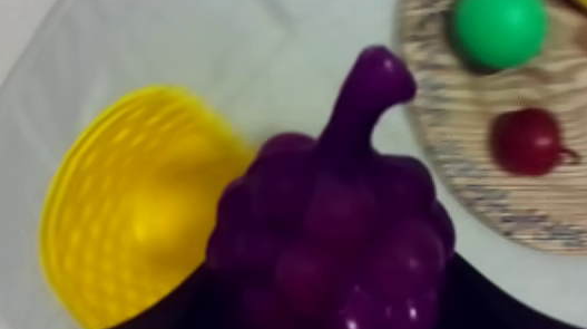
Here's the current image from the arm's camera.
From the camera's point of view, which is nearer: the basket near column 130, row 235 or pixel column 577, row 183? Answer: Pretty sure it's pixel column 577, row 183.
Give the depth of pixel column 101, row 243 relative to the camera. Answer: Roughly 34.4 cm.
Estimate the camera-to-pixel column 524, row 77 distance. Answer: Roughly 30.1 cm.
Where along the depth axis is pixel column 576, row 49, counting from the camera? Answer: Its depth is about 28.7 cm.
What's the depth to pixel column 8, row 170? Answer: Roughly 42.7 cm.
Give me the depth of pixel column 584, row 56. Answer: Pixel column 584, row 56 sits about 28.6 cm away.
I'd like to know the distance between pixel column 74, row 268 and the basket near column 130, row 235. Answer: That's roughly 7.4 cm.
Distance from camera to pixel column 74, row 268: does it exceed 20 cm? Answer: Yep.
